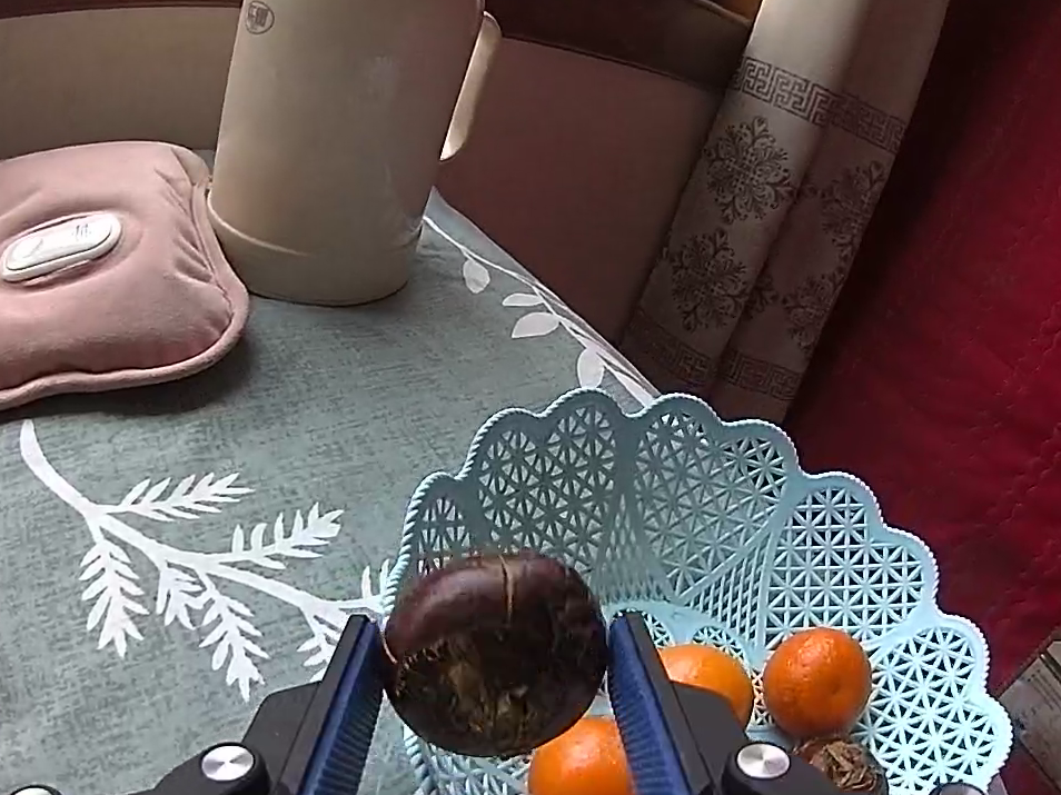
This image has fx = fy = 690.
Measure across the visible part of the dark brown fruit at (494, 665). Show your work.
Real size ≈ 3.7 cm
Edges: (492, 551), (497, 758)
Apparent size = √((497 − 492)² + (758 − 551)²) = 207 px
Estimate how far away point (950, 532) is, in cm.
84.8
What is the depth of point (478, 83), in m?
0.37
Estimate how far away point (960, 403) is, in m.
0.81
